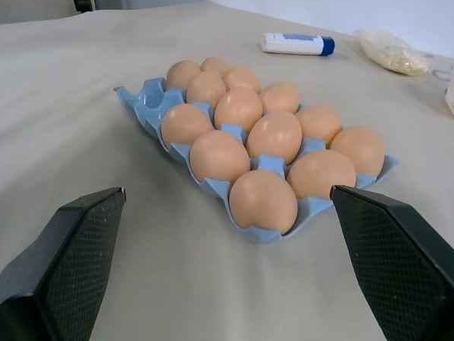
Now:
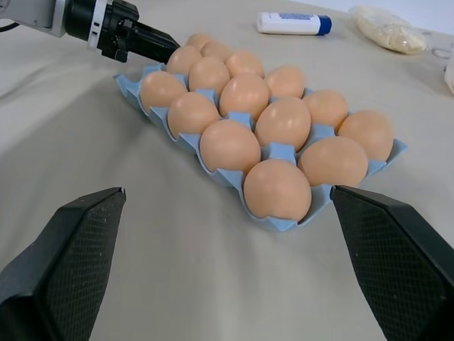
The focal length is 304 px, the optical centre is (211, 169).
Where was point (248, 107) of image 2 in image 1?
[241, 120]
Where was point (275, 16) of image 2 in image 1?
[279, 36]
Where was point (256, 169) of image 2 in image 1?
[242, 178]
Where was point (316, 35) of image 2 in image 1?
[319, 55]
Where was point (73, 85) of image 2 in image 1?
[77, 96]
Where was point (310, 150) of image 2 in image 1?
[299, 162]
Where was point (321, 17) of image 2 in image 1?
[324, 38]
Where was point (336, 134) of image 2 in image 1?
[327, 148]
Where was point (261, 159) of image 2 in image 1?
[250, 170]
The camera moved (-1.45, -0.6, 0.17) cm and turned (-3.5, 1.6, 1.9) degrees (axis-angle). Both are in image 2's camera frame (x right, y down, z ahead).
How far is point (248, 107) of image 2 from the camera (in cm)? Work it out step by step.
Same point in image 1: (241, 120)
Lens distortion: small
Corrected for the turn = (241, 120) rotated by (3.5, -1.6, -1.9) degrees = (231, 100)
Shift in x = 231 - 248 = -17 px
Pixels from centre = 231 - 211 = 20 px
Depth = (focal length * move right - pixels from centre * move ahead) / shift = (304 * (-1.45) - 20 * 0.17) / (-17) = (-440.8 - 3.4) / (-17) = -444.2 / (-17) = 26.1 cm
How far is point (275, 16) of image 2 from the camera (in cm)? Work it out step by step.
Same point in image 1: (279, 36)
Lens distortion: small
Corrected for the turn = (279, 36) rotated by (3.5, -1.6, -1.9) degrees = (267, 12)
Shift in x = 267 - 275 = -8 px, too small to triangulate
Depth by eye ~ 51.6 cm
